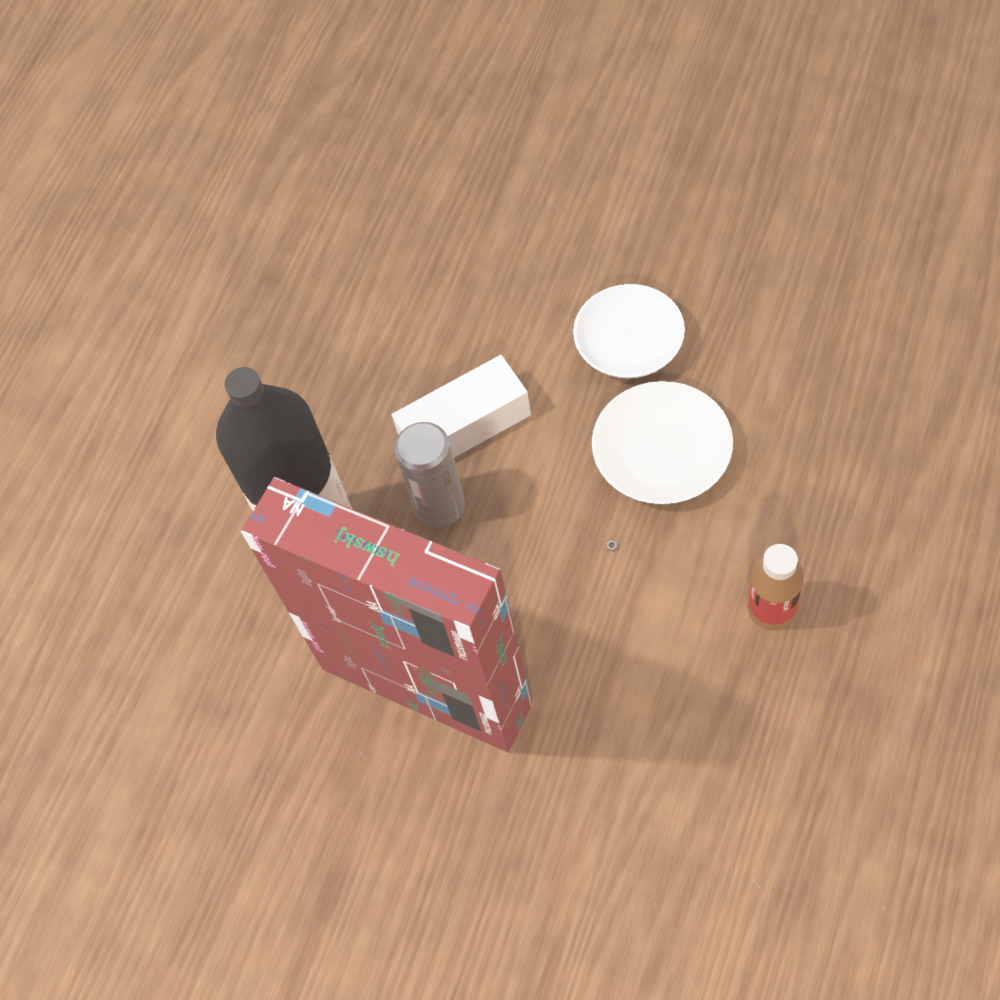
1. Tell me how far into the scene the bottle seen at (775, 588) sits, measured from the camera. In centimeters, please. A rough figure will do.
Seen from the camera, the bottle seen at (775, 588) lies at a depth of 133cm.
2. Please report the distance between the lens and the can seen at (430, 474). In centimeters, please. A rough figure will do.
As far as I can tell, the can seen at (430, 474) is 138cm from the camera.
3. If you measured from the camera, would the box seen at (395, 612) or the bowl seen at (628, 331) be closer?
Of the box seen at (395, 612) and the bowl seen at (628, 331), nearest the camera position is the box.
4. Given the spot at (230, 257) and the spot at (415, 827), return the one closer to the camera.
The spot at (230, 257) and the spot at (415, 827) differ in depth, and the closer of them is the spot at (415, 827).
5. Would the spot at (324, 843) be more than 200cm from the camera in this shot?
no
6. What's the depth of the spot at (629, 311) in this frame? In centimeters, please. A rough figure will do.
From the viewpoint of this photo, the spot at (629, 311) is 158cm away.
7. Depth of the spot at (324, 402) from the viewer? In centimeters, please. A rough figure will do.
In this image, the depth of the spot at (324, 402) is roughly 157cm.
